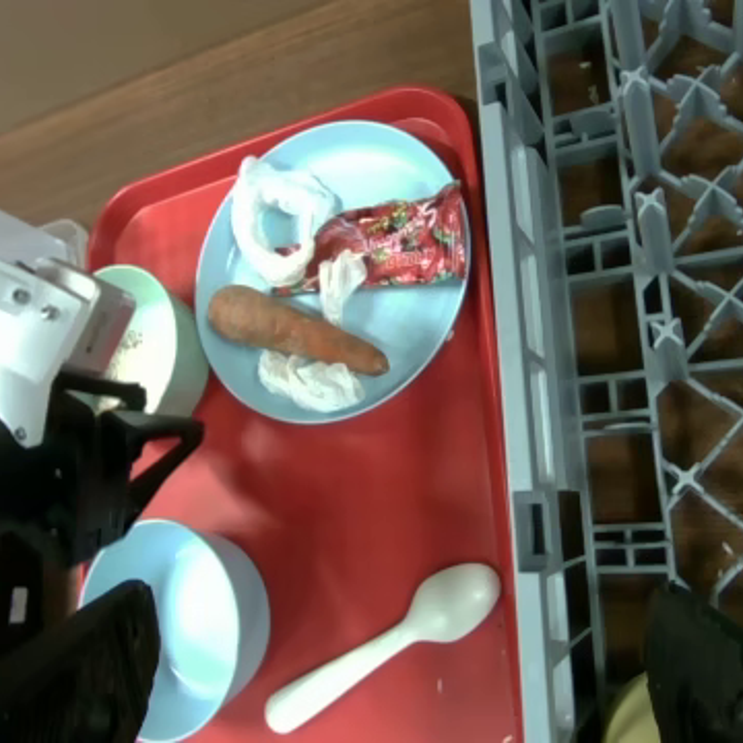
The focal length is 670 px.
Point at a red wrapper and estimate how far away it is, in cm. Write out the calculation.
Location: (409, 234)
Edges: (363, 208), (375, 286)
Span in the image = sqrt((375 - 363)^2 + (286 - 208)^2) = 79 px
True span ≈ 4.5 cm
Depth = focal length * true span / span in the image = 670 * 4.5 / 79 = 38.2 cm
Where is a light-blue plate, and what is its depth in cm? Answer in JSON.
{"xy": [372, 164], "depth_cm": 40.4}
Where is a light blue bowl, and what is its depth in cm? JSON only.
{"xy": [203, 576], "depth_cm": 39.6}
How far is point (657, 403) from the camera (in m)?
0.314
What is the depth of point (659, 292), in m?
0.321
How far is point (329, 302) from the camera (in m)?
0.384
